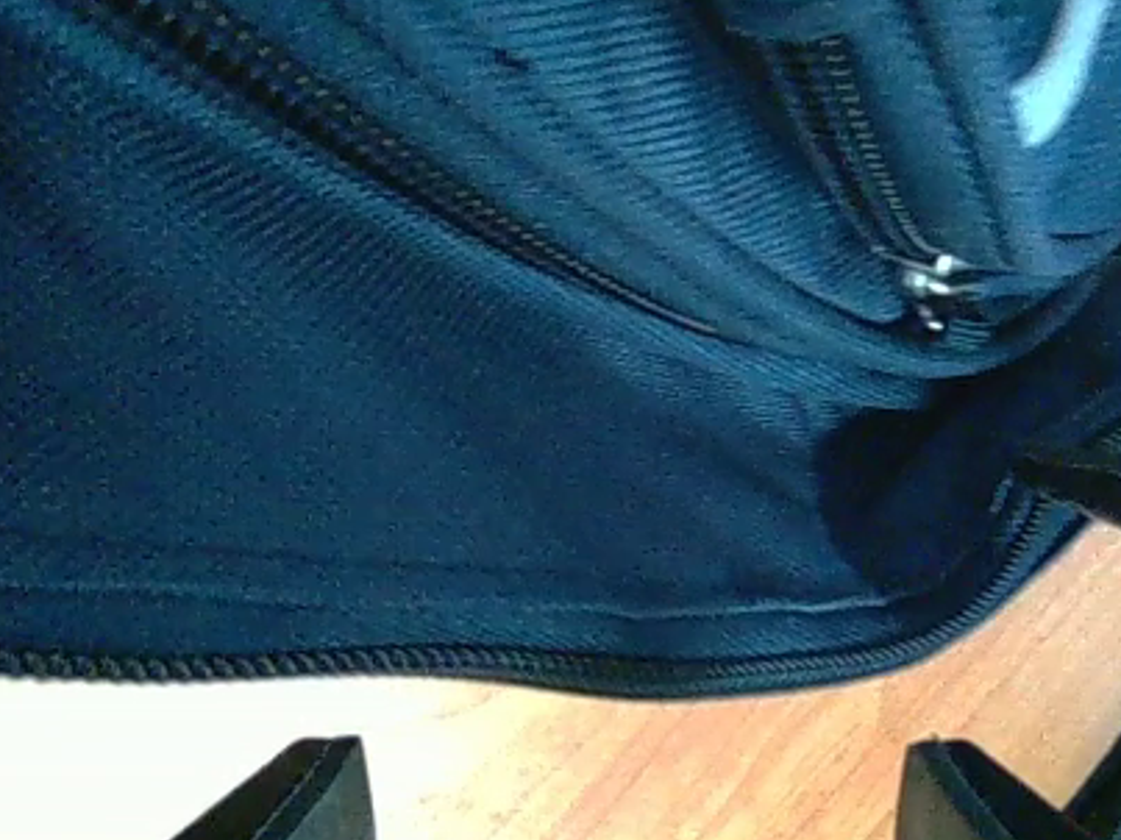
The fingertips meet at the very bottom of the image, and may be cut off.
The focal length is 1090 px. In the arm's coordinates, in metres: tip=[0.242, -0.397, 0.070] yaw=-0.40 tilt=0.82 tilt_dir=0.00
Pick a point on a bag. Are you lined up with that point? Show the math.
Bag: at (413, 207)
Going straight down, the gripper lands at: (314, 644)
Gap right in the picture: about -0.008 m (measured in the arm's xy plane; from this camera angle, the point appears right of the landing spot)
Gap up in the picture: about 0.053 m
Picture right, in the arm's axes = (cos(yaw), sin(yaw)) = (cos(-0.40), sin(-0.40)) = (0.921, -0.389)
Picture up, in the arm's axes = (-sin(yaw), cos(yaw)) = (0.389, 0.921)
Move = gap right * picture right + gap up * picture up = -0.008 * (0.921, -0.389) + 0.053 * (0.389, 0.921) = (0.013, 0.052) m
Goal = tip + move = (0.242, -0.397) + (0.013, 0.052) = (0.255, -0.345) m
Distance to move = sqrt(0.013^2 + 0.052^2) = 0.054 m
Lined up (within 0.02 m)? 0.054 >= 0.02, so no
